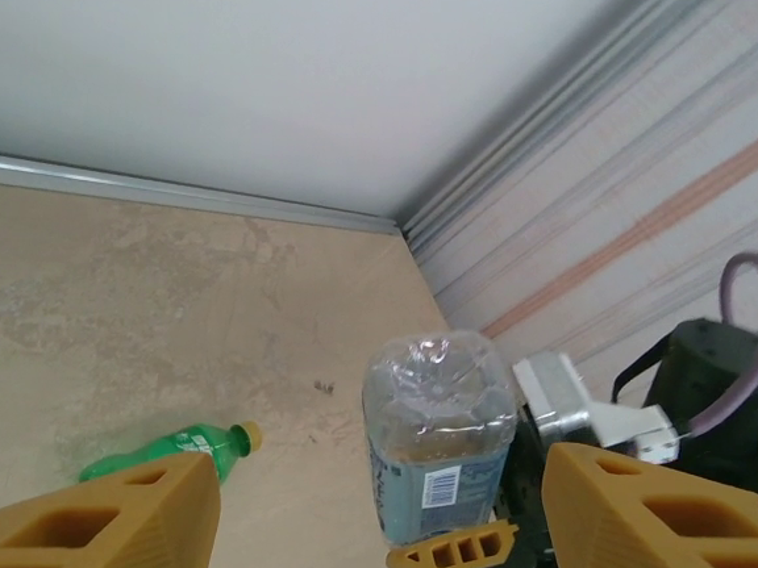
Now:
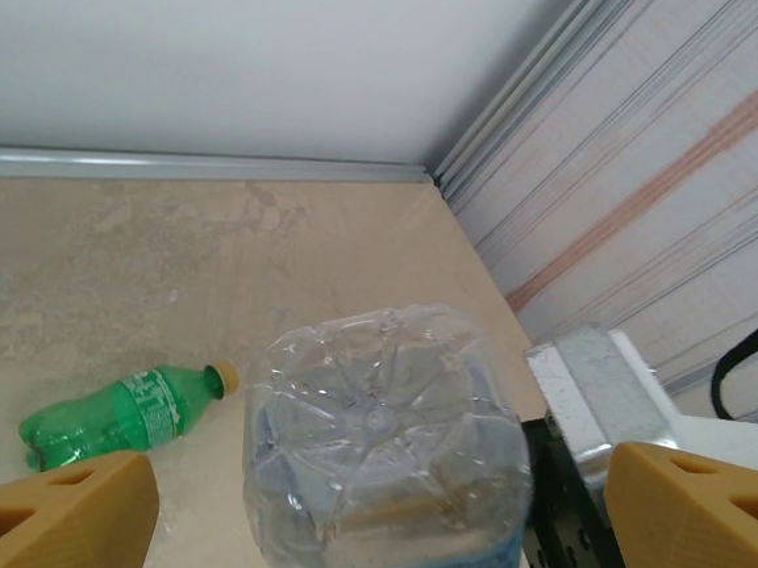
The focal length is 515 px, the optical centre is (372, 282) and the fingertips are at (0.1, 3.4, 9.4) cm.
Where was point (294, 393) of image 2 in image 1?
[396, 373]
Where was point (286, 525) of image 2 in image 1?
[404, 432]
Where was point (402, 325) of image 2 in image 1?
[451, 340]
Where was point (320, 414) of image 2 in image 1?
[409, 384]
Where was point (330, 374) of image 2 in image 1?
[413, 364]
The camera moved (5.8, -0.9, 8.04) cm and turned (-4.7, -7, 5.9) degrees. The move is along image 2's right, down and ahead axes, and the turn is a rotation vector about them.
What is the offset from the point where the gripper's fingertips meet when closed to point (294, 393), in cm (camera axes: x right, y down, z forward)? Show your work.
Same point in image 1: (396, 373)
Lens distortion: small
Without the rotation = (396, 373) rotated by (4.7, 7, -5.9) degrees = (466, 325)
Shift in x = 466 - 294 = 172 px
Pixels from centre = 466 - 372 = 94 px
Depth = (focal length × move right - pixels from centre × move ahead) / shift = (515 × 5.8 - 94 × 8.04) / 172 = (2987 - 755.76) / 172 = 2231.24 / 172 = 13.0 cm
Right of the camera = (x - centre x) × depth / focal length = (294 - 372) × 13.0 / 515 = -2.0 cm
Down from the camera = (y - centre y) × depth / focal length = (393 - 282) × 13.0 / 515 = 2.8 cm
From the fingertips = (right, down, depth) - fingertips = (-2.0, 2.8, 13.0) - (0.1, 3.4, 9.4) = (-2.1, -0.6, 3.6) cm
Between the fingers? no
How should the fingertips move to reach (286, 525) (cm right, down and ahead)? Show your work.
Same point in image 1: (404, 432)
Lens distortion: small
Without the rotation = (404, 432) rotated by (4.7, 7, -5.9) degrees = (480, 382)
Shift in x = 480 - 286 = 194 px
Pixels from centre = 480 - 372 = 108 px
Depth = (focal length × move right - pixels from centre × move ahead) / shift = (515 × 5.8 - 108 × 8.04) / 194 = (2987 - 868.32) / 194 = 2118.68 / 194 = 10.9 cm
Right of the camera = (x - centre x) × depth / focal length = (286 - 372) × 10.9 / 515 = -1.8 cm
Down from the camera = (y - centre y) × depth / focal length = (525 - 282) × 10.9 / 515 = 5.1 cm
From the fingertips = (right, down, depth) - fingertips = (-1.8, 5.1, 10.9) - (0.1, 3.4, 9.4) = (-1.9, 1.7, 1.5) cm
Between the fingers? no
